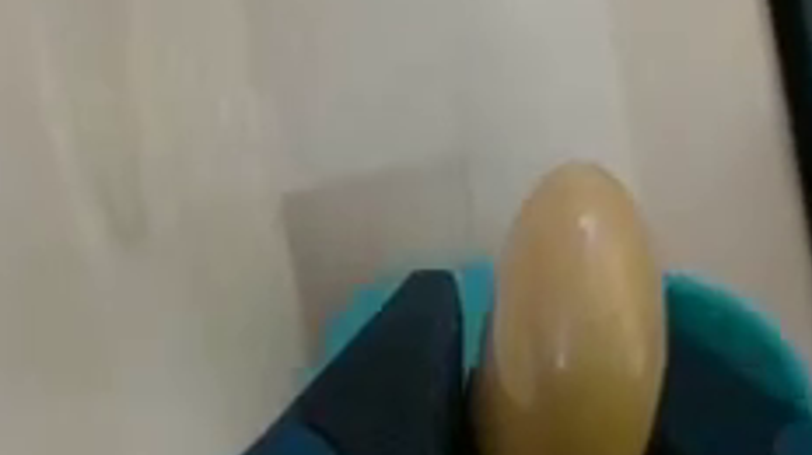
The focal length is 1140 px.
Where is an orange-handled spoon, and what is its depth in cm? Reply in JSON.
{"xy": [568, 341], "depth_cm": 7.5}
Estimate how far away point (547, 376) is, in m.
0.076
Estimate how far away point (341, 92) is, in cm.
28.5
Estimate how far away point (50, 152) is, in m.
0.260
